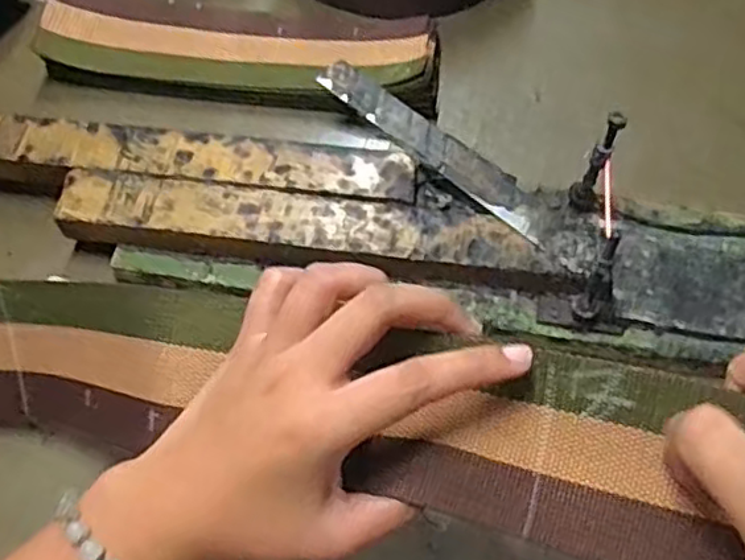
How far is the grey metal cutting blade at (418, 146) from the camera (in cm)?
47.8
